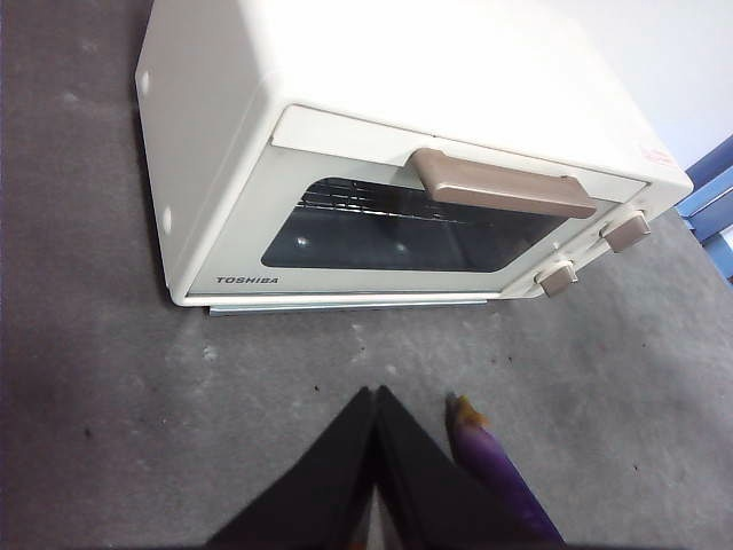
Please report the distance between the lens and the surface at (x=231, y=46).
(A) 38.7 centimetres
(B) 23.7 centimetres
(C) 14.6 centimetres
(D) 8.9 centimetres
(B)
In this picture, how far from the camera is the surface at (x=233, y=468)?
(A) 31.8 centimetres
(B) 73.3 centimetres
(C) 48.3 centimetres
(A)
Work out how far the surface at (x=113, y=265) is from the camera's viewpoint.
(A) 120.4 centimetres
(B) 64.9 centimetres
(C) 35.0 centimetres
(C)
Estimate, in the real 3D scene, the distance from the surface at (x=542, y=497) to the surface at (x=233, y=468).
(A) 26.1 centimetres
(B) 46.5 centimetres
(A)
Need depth of the surface at (x=542, y=497) from the camera.
(A) 18.8 centimetres
(B) 28.5 centimetres
(C) 43.3 centimetres
(C)
Camera-wise, the surface at (x=636, y=288) or the surface at (x=379, y=392), which is closer?
(A) the surface at (x=636, y=288)
(B) the surface at (x=379, y=392)
(B)
Find the depth of the surface at (x=300, y=363).
(A) 56.5 centimetres
(B) 38.2 centimetres
(C) 83.6 centimetres
(D) 25.8 centimetres
(B)
